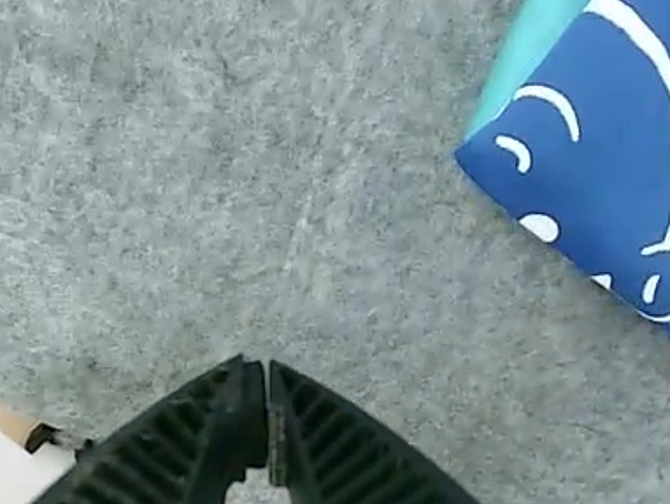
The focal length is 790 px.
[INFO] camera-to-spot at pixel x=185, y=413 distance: 118 millimetres.
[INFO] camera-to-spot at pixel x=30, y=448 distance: 249 millimetres.
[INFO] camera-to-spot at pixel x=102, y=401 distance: 246 millimetres.
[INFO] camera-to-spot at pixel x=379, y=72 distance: 220 millimetres.
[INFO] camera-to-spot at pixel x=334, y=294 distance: 242 millimetres.
